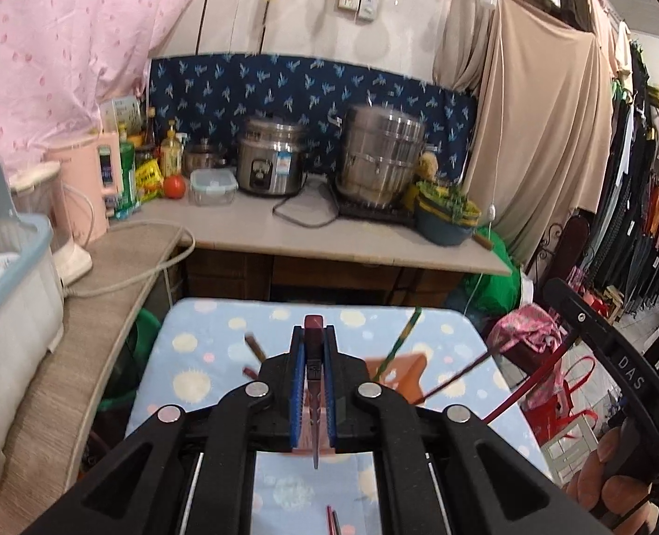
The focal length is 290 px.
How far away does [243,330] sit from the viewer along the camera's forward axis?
0.513m

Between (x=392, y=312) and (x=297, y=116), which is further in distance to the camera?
(x=297, y=116)

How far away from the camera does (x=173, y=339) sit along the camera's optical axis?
1.496 ft

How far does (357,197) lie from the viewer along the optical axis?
0.934 m

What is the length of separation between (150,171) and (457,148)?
123.8 centimetres

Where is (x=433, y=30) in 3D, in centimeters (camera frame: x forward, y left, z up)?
(95.9, -52.4, 113.3)

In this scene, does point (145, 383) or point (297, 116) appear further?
point (297, 116)

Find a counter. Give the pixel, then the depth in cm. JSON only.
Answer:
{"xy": [313, 232], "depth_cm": 81.1}

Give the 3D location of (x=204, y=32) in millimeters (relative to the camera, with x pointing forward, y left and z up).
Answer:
(838, 527, 1019)

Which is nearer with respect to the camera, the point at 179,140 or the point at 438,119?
the point at 179,140

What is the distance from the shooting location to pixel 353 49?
99.8 cm

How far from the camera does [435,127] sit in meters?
1.105

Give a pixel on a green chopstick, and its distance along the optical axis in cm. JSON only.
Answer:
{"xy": [401, 341], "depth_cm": 32.5}

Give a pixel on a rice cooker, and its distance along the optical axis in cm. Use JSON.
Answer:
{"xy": [271, 162], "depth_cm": 87.1}

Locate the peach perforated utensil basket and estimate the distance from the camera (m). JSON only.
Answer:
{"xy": [400, 372], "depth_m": 0.361}

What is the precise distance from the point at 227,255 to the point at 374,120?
24.17 inches

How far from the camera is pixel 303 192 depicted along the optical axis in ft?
3.508

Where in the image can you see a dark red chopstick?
(314, 404)

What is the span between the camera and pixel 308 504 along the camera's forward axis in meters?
0.275

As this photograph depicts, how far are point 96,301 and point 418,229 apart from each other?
95.0 cm

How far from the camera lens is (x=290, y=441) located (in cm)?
6.6

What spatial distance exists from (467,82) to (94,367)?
1570mm

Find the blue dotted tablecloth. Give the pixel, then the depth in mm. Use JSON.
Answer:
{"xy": [201, 376], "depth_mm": 409}
